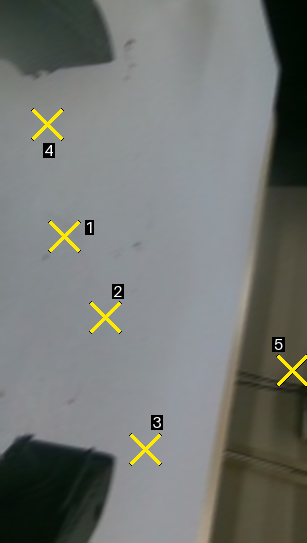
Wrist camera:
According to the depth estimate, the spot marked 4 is 194 millimetres from the camera.
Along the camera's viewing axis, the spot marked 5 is 1476 millimetres out.
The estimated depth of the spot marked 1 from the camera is 210 millimetres.
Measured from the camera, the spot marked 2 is 247 millimetres away.
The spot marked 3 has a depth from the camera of 297 millimetres.
